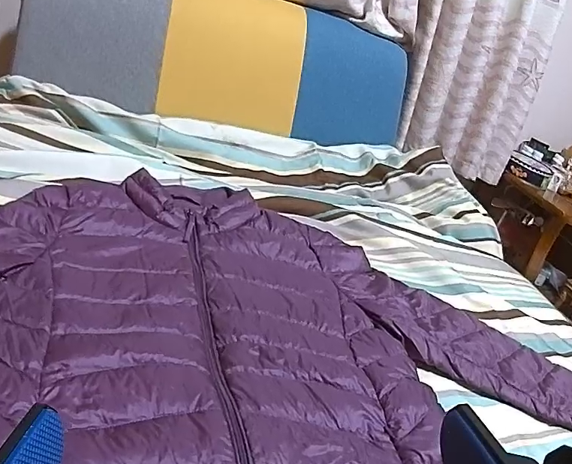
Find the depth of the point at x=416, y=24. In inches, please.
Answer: Along the camera's viewing axis, the point at x=416, y=24 is 53.5in out.
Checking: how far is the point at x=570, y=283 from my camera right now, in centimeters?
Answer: The depth of the point at x=570, y=283 is 158.5cm.
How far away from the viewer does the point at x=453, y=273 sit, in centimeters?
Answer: Along the camera's viewing axis, the point at x=453, y=273 is 69.6cm out.
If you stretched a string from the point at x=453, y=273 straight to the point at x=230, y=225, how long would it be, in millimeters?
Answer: Taking depth into account, the point at x=453, y=273 and the point at x=230, y=225 are 355mm apart.
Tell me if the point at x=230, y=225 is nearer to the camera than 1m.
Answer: yes
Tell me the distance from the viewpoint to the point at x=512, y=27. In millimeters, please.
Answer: The point at x=512, y=27 lies at roughly 1444mm from the camera.
